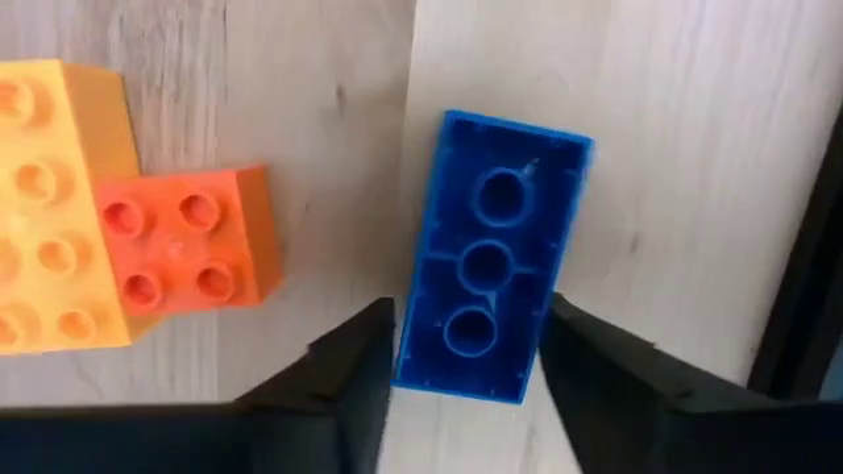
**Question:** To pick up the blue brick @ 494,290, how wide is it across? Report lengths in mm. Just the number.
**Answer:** 30

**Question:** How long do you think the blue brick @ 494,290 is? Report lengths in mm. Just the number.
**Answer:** 60

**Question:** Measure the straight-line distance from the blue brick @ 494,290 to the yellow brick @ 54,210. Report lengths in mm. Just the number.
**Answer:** 94

